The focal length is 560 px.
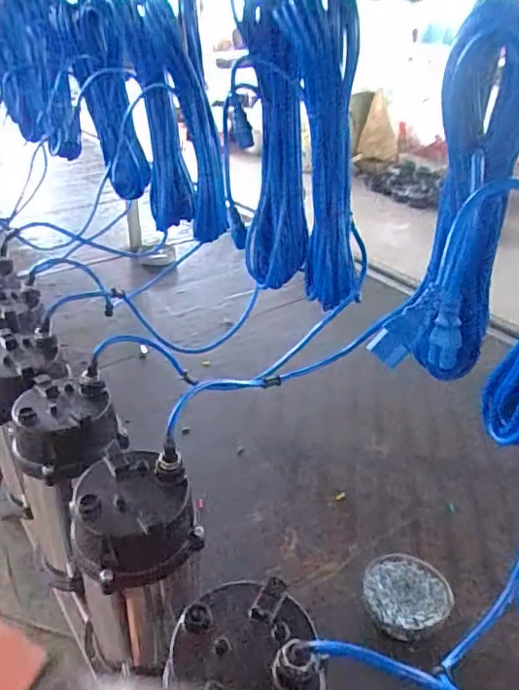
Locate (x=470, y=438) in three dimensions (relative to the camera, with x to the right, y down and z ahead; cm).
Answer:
(36.1, 15.9, 95.7)

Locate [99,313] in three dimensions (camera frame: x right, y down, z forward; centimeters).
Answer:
(-38.5, -7.5, 135.2)

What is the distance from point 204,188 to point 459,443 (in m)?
0.610

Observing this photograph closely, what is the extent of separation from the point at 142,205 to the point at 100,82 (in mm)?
537

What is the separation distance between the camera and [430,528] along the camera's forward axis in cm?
84.1

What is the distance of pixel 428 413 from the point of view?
102.1cm

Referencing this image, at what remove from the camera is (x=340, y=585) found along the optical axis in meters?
0.751

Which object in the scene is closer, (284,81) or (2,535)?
(284,81)

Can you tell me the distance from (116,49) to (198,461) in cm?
78.9

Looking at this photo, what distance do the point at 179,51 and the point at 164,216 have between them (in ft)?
0.907

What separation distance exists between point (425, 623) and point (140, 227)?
1222 mm

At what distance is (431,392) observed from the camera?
1059 mm

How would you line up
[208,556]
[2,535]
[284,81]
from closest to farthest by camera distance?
[284,81], [208,556], [2,535]

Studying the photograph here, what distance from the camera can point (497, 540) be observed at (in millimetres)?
822

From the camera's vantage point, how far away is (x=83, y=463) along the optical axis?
618 mm

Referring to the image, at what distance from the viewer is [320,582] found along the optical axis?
30.02 inches

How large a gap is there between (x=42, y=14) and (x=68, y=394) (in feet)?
2.818

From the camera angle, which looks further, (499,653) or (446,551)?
(446,551)

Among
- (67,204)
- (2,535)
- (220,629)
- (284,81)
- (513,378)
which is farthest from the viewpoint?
(67,204)

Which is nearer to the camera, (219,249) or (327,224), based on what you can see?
(327,224)

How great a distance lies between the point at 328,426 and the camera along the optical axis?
3.321 feet

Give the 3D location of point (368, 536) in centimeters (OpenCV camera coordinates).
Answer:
(16.1, 28.2, 82.9)

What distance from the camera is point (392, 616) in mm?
702
